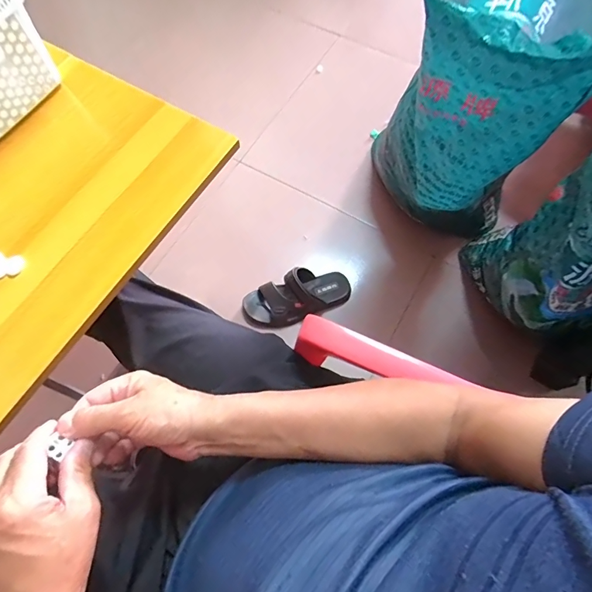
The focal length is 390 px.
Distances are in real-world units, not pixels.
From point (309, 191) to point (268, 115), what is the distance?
27.2cm

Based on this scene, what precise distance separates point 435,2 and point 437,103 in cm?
15.7

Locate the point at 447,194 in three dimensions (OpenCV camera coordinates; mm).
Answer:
(294, -197, 765)

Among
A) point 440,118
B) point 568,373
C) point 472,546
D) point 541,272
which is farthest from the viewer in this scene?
point 568,373

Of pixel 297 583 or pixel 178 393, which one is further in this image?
pixel 178 393

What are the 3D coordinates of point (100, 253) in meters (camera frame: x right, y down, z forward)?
(-0.233, -0.050, 0.468)

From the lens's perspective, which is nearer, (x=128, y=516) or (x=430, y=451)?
(x=430, y=451)

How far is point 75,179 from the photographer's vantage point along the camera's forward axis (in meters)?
0.504

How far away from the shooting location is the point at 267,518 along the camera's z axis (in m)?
0.311

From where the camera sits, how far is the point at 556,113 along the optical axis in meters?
0.549

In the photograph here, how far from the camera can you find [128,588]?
1.198ft

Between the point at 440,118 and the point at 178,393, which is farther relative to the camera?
the point at 440,118

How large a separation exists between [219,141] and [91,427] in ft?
1.195

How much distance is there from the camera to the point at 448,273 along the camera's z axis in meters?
0.973

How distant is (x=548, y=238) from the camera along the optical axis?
0.720m

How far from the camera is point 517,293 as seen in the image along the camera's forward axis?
0.784 meters

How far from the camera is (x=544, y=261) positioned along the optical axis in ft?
2.352

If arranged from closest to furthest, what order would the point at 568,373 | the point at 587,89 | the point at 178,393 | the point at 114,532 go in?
the point at 178,393
the point at 114,532
the point at 587,89
the point at 568,373

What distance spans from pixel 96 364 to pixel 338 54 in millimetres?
1136

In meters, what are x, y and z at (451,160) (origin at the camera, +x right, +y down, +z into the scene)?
(0.275, -0.238, 0.693)

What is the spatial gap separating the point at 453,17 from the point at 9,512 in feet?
2.165

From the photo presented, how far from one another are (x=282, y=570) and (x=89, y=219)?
42.7 centimetres

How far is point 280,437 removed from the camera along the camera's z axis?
1.122ft
